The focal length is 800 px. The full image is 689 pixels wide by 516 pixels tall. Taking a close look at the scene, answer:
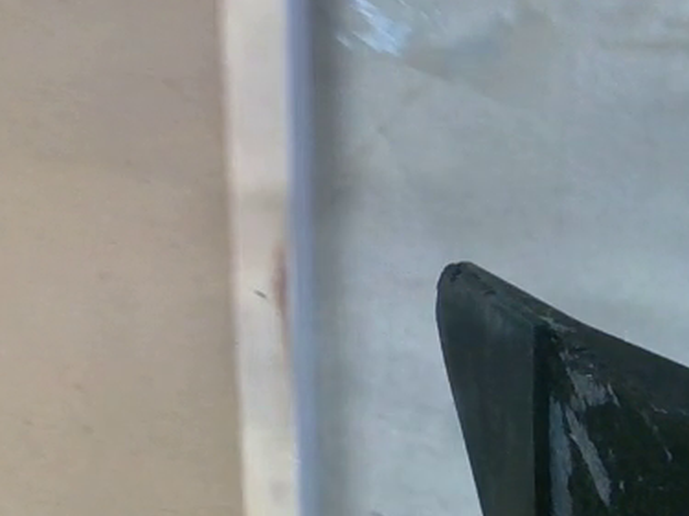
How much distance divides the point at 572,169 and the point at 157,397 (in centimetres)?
12.8

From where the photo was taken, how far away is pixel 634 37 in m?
0.181

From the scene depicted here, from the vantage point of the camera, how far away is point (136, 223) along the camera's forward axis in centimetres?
21.5

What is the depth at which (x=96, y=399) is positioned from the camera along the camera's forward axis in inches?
9.19

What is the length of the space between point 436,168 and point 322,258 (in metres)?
0.037

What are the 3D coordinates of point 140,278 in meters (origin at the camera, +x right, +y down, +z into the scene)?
(-0.057, 0.006, 0.219)

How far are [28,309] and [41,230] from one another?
2.6cm

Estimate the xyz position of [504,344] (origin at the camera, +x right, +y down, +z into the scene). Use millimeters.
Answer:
(23, 12, 124)

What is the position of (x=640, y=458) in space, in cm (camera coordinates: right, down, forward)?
(2.9, 2.0, 8.7)

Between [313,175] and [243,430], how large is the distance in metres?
0.076

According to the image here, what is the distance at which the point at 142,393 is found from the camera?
0.230 m

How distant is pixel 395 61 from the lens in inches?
7.51

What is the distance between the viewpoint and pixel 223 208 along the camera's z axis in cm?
20.9

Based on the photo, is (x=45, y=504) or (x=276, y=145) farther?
(x=45, y=504)

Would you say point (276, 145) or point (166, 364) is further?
point (166, 364)

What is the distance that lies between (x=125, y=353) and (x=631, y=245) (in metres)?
0.135

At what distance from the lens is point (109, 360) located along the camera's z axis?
0.229 m

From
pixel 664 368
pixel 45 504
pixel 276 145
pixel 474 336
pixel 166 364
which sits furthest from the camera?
pixel 45 504

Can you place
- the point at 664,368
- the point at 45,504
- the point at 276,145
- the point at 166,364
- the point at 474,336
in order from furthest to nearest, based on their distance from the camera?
the point at 45,504
the point at 166,364
the point at 276,145
the point at 474,336
the point at 664,368

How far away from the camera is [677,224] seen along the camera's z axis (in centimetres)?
19.0

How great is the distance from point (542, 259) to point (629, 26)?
5.5 cm

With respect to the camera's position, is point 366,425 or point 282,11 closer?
point 282,11

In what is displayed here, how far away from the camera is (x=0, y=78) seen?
21.0 cm
